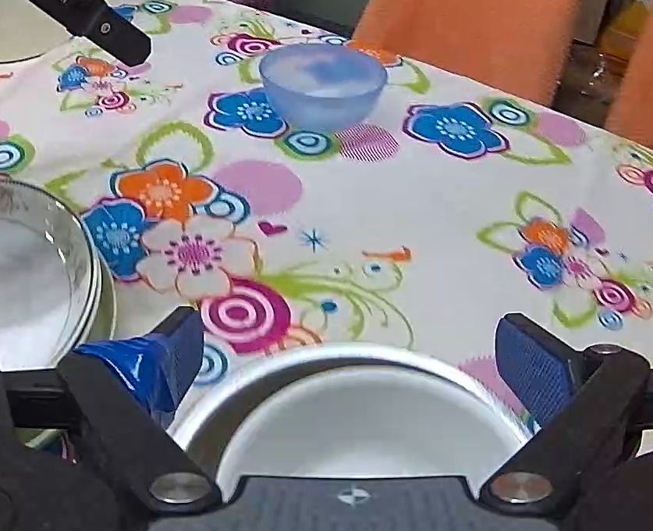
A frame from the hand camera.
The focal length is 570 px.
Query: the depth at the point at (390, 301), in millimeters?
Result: 320 millimetres
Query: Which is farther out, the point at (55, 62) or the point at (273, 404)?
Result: the point at (55, 62)
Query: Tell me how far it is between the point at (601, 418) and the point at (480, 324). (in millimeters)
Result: 243 millimetres
